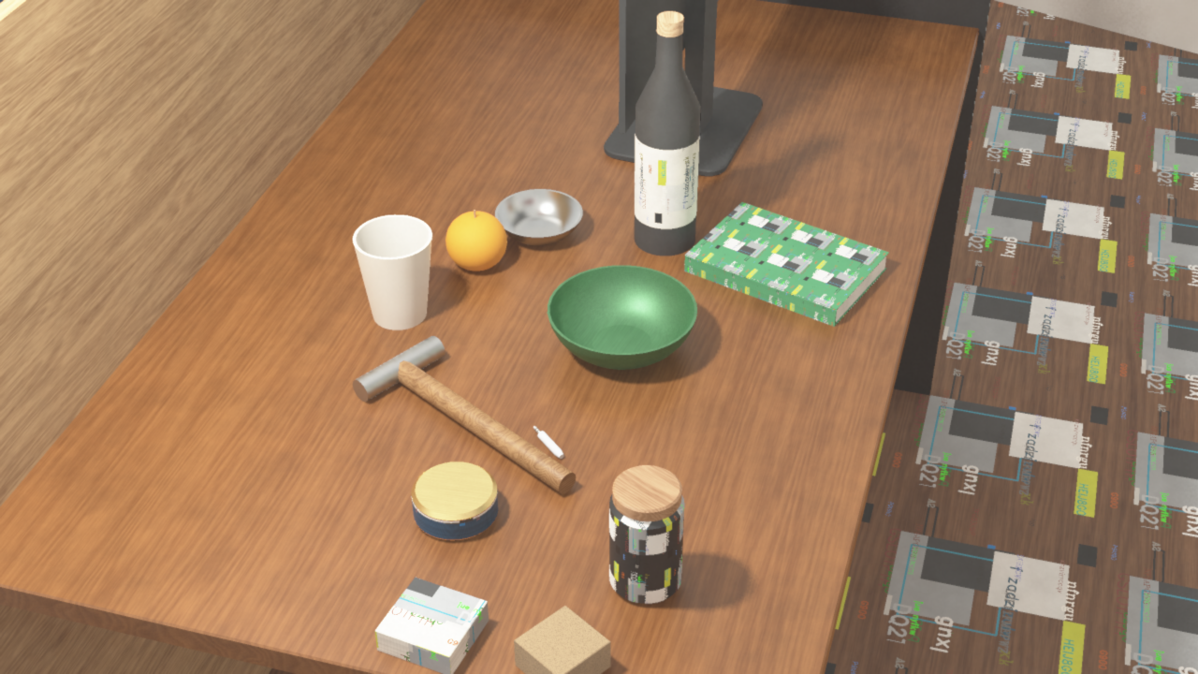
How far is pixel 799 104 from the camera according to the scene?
231.1cm

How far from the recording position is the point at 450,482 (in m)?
1.646

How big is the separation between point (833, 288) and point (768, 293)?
0.246 feet

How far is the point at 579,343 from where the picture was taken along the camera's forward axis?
1870mm

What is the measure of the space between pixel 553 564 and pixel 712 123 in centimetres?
85.0

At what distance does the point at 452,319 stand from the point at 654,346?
0.240 meters

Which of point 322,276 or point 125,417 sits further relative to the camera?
point 322,276

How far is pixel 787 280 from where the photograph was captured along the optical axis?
1.936 m

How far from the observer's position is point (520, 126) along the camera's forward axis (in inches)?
89.18

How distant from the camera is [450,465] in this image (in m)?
1.666

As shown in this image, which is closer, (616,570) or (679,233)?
(616,570)

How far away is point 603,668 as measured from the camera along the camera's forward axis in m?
1.493

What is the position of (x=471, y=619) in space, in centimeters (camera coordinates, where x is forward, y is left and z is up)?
(151.1, 11.7, -25.8)

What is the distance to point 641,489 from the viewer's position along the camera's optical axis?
1.509m

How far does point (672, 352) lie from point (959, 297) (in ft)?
4.842

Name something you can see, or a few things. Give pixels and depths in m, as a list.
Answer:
- jar [646,534]: 1.500 m
- box [562,647]: 1.475 m

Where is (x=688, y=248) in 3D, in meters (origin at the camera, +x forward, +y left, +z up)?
(2.026, -0.109, 0.108)

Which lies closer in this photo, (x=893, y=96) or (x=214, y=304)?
(x=214, y=304)
